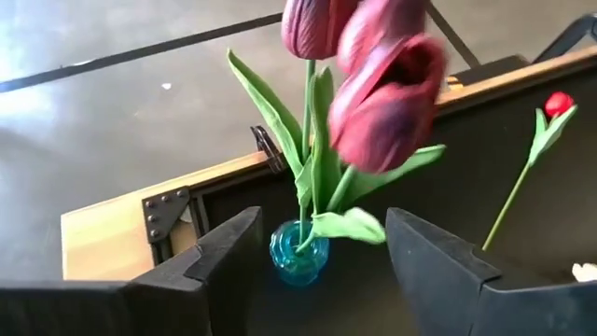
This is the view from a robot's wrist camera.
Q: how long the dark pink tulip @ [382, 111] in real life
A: about 48 mm
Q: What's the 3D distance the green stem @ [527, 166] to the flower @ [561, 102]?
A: about 126 mm
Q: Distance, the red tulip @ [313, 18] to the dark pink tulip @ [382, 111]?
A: about 58 mm
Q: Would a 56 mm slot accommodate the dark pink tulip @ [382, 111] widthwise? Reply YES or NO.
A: YES
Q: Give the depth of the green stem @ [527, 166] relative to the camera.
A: about 435 mm
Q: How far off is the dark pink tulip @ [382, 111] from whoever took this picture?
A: about 98 mm
